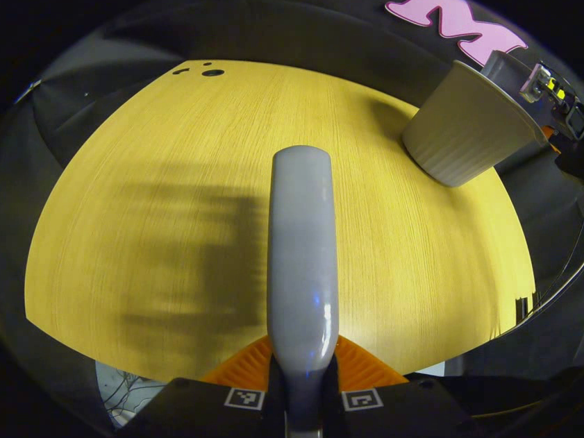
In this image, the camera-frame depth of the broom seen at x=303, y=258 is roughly 0.106 metres.
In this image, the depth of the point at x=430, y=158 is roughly 0.318 metres.
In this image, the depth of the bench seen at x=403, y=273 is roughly 0.241 metres.
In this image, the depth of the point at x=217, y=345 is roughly 0.163 metres.
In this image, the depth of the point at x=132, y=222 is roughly 0.195 metres.
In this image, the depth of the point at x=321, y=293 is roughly 0.100 metres.
